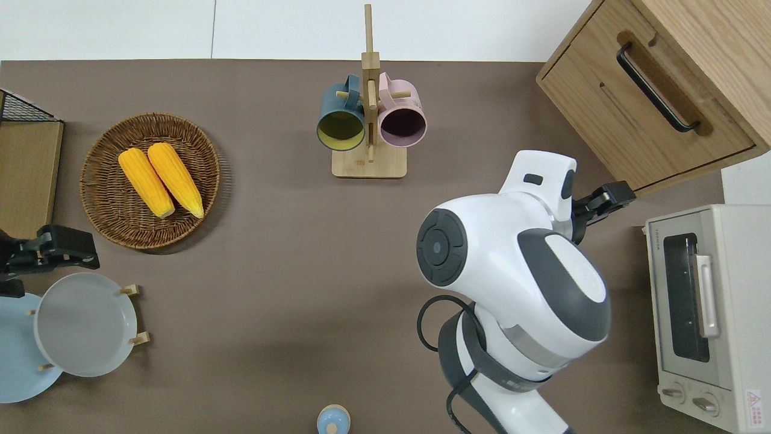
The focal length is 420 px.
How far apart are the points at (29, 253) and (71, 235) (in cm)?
3.9
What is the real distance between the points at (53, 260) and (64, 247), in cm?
4.0
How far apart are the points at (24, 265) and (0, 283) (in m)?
0.088
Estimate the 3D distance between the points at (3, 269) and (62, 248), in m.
0.050
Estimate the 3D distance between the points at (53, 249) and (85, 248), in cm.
3.9
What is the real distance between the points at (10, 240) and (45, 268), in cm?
5.2
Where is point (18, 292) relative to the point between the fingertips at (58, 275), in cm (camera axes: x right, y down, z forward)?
-3.7, 1.9, -1.4
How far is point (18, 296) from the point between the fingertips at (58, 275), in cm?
4.5
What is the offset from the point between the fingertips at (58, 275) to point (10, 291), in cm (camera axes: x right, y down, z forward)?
-3.6, 1.6, -2.5
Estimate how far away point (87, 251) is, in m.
0.468
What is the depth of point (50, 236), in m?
0.428
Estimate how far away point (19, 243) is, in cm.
42.2
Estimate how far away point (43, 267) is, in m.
0.449
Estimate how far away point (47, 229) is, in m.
0.429
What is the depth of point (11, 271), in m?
0.426
